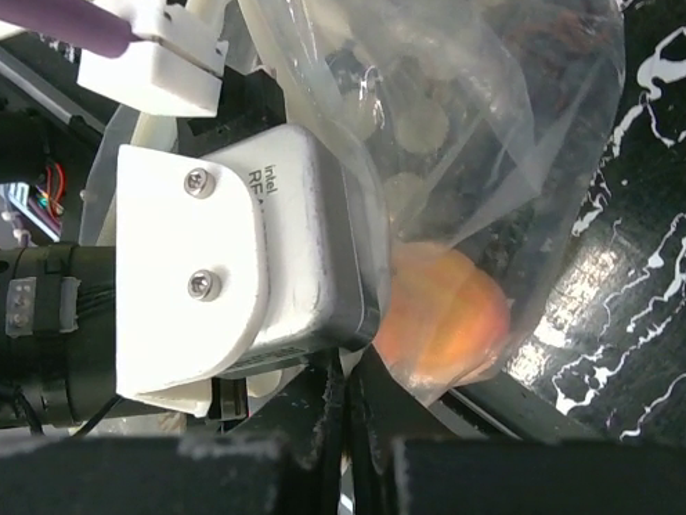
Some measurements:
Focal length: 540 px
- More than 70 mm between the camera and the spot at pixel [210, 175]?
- Yes
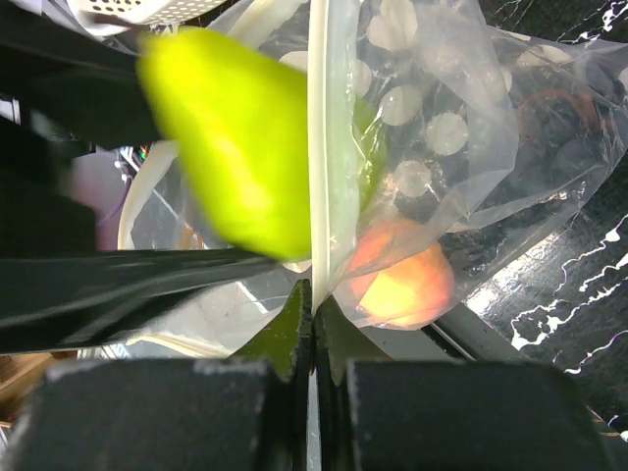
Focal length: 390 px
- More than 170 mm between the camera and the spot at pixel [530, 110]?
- Yes
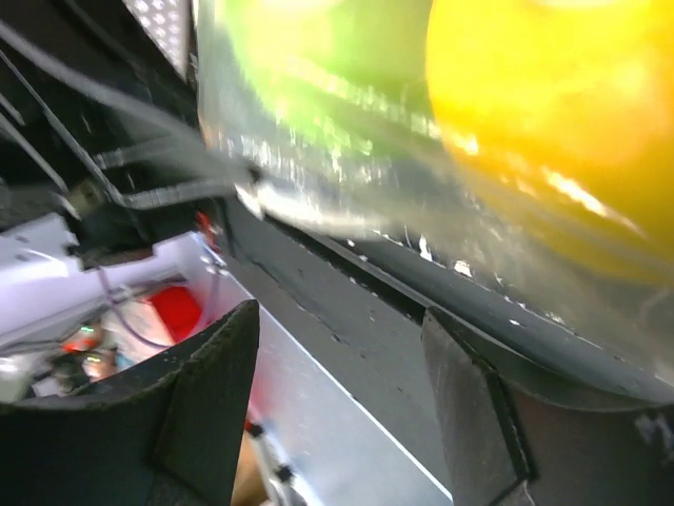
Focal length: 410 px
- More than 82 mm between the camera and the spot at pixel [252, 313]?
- Yes
